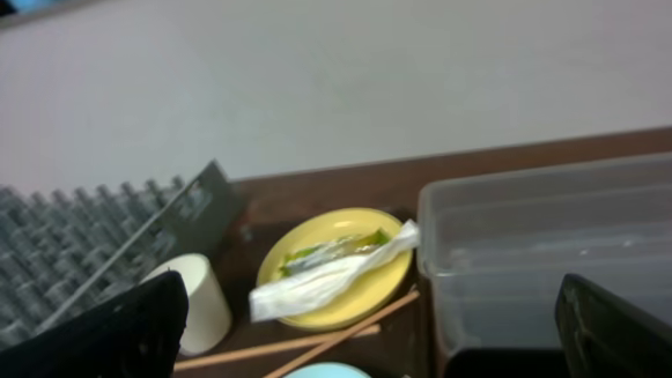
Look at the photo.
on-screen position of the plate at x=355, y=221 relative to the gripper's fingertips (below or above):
Above.
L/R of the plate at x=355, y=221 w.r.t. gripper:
Left.
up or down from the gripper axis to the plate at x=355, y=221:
Down.
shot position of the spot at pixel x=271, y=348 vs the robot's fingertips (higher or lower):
Lower.
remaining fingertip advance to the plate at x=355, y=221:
36.5 centimeters.
